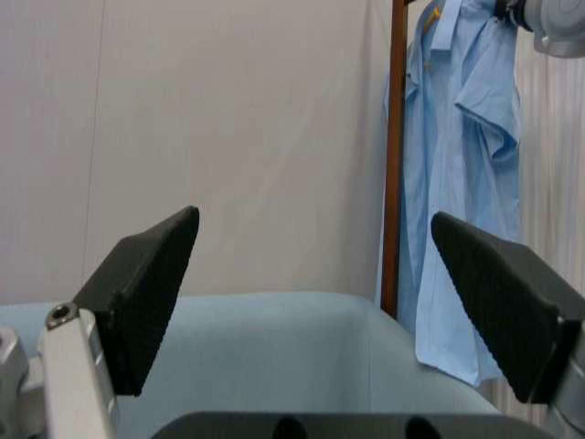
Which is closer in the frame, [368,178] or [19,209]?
[19,209]

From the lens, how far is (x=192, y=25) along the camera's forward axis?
57.3cm

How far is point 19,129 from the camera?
415 millimetres

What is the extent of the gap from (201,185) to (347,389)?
0.479m

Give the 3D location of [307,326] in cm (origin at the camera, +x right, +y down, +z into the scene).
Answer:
(4.0, 16.9, 63.7)

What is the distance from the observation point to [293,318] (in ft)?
2.044

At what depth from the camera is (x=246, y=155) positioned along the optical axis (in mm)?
652

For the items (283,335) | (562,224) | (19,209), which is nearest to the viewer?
(19,209)

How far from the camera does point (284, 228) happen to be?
720 mm

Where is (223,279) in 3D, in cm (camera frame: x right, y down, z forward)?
(-13.8, 9.0, 62.1)

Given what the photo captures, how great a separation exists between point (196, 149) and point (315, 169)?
32.5 centimetres

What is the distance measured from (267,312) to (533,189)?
0.854m

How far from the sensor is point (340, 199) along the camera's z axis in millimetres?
841

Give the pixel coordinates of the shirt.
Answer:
(457, 184)

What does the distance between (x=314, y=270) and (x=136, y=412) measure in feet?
1.529

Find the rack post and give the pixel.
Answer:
(395, 155)

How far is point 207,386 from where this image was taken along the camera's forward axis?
1.665ft

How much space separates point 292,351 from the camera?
1.993 ft
